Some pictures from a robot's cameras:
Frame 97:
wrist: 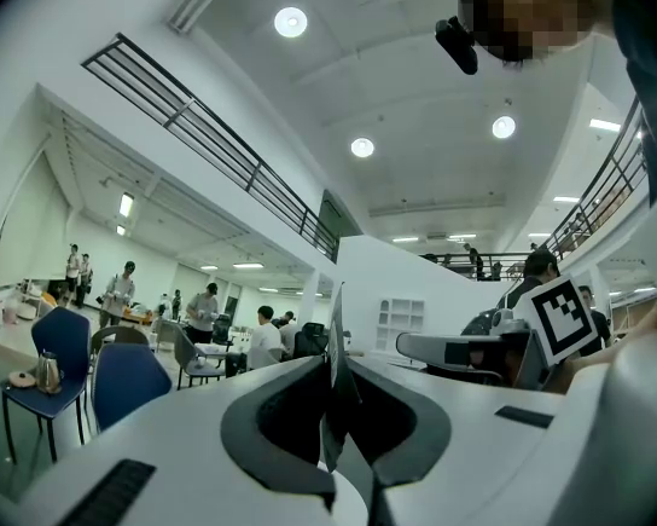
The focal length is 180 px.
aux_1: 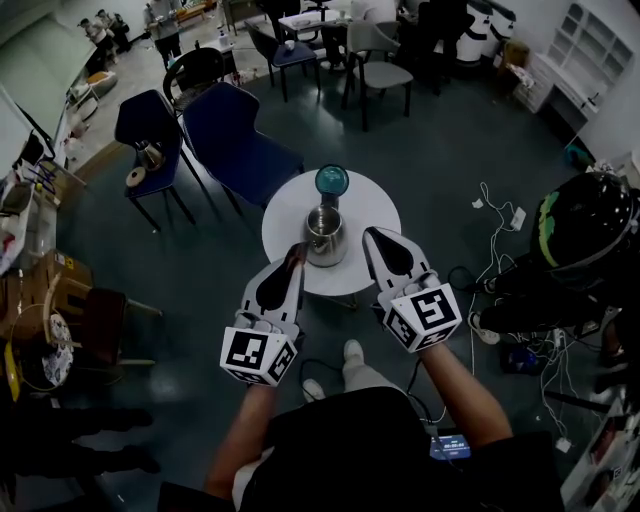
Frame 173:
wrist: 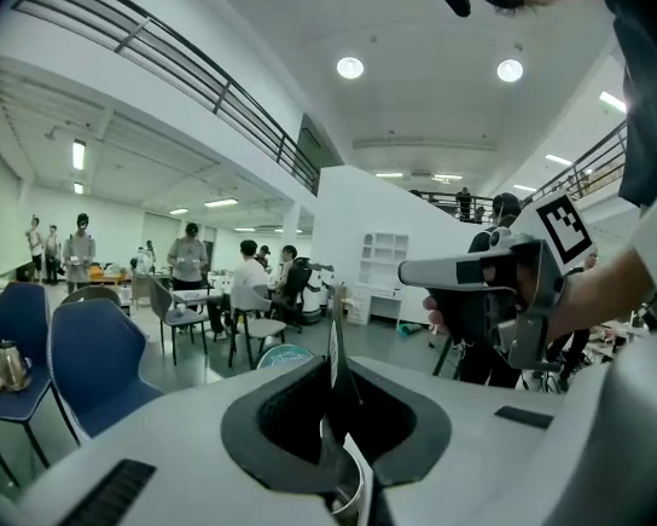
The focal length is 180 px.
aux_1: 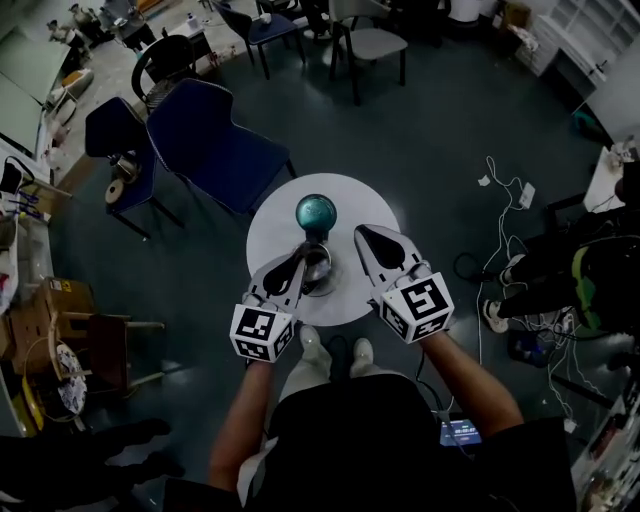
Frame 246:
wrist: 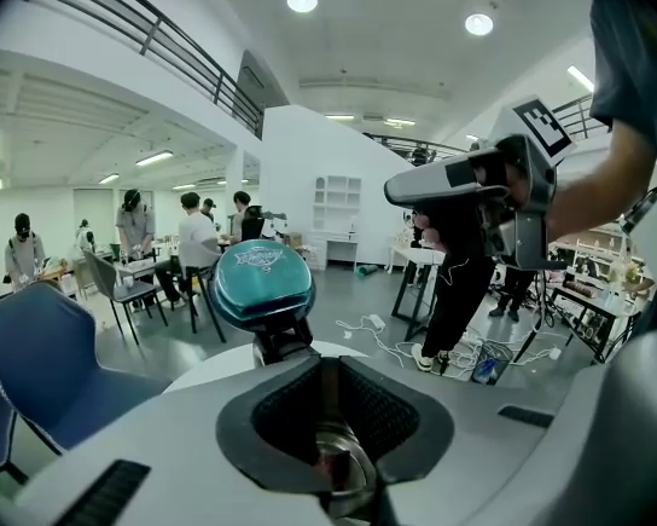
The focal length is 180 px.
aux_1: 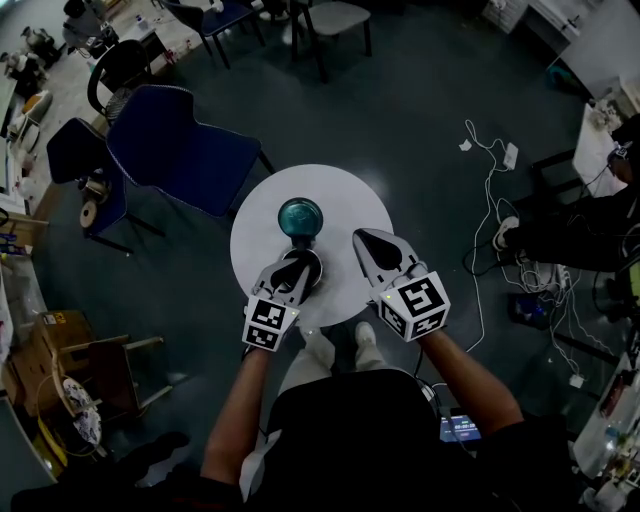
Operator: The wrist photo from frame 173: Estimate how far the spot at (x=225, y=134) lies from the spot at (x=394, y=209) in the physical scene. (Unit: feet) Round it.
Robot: 13
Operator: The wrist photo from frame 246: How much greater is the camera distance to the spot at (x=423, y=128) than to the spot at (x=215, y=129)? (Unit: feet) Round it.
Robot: 18
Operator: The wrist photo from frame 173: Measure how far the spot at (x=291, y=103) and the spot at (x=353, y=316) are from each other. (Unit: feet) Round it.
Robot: 18
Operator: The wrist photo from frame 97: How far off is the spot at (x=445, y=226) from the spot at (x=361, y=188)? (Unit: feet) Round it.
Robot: 16
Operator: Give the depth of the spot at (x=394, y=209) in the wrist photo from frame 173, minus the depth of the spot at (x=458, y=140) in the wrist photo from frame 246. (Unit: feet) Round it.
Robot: -9
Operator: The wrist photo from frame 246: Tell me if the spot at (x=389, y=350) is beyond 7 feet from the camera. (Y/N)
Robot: N.
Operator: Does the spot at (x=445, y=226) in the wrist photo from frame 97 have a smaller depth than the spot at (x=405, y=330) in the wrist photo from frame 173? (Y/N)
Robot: N.
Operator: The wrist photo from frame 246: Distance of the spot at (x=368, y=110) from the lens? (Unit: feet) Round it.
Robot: 23
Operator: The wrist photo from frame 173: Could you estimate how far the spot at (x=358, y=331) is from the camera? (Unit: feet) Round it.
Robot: 11
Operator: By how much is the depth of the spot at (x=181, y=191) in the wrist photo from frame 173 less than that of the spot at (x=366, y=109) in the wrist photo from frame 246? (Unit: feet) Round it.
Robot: 10
